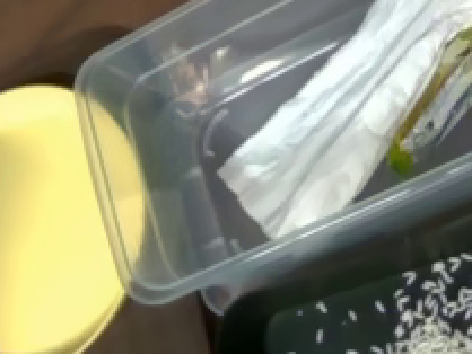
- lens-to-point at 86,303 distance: 18.7 inches
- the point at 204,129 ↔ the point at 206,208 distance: 2.0 inches
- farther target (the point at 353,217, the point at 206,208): the point at 206,208
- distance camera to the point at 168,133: 17.3 inches
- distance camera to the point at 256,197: 16.9 inches
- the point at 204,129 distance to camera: 18.0 inches
